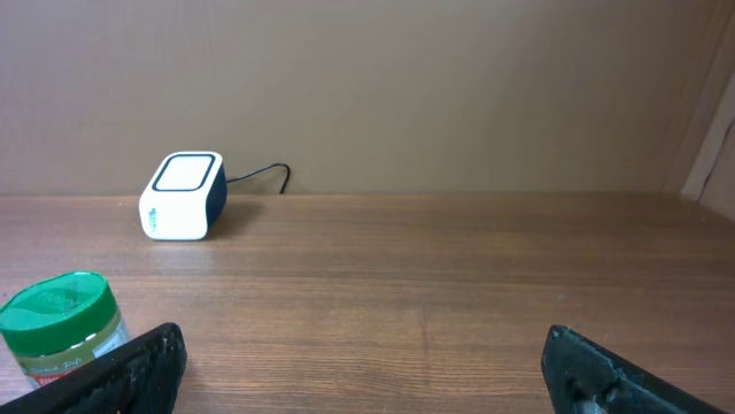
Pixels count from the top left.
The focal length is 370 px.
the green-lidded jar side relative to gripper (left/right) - left
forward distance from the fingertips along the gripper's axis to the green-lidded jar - 4.8 inches
